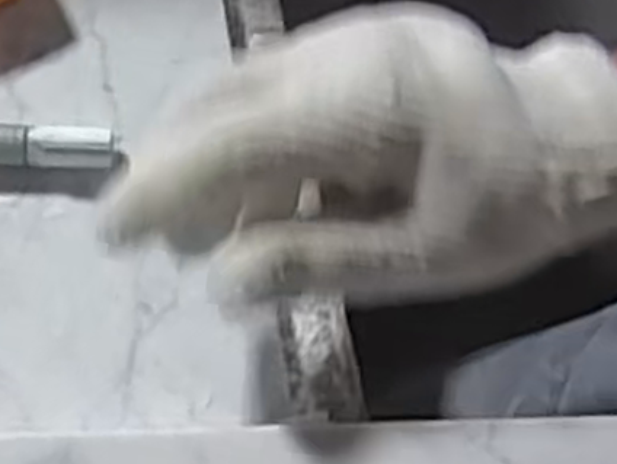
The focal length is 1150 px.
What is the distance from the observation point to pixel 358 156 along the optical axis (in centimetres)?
31.1

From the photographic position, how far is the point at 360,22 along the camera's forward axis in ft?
1.137

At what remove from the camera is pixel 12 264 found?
40.4 centimetres

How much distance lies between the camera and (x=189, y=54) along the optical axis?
0.430 m

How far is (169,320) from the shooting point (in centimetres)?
40.4

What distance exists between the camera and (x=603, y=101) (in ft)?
1.086

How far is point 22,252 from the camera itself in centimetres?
40.4

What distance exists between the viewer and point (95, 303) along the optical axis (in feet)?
1.329

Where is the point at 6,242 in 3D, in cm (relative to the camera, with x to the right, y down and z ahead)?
(-10.8, 0.4, 40.3)

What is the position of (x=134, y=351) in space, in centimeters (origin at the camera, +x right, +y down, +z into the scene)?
(-6.1, 4.2, 40.3)

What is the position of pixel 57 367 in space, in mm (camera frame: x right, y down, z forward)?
(-89, 48, 401)

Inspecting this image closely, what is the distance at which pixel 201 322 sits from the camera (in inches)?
15.89
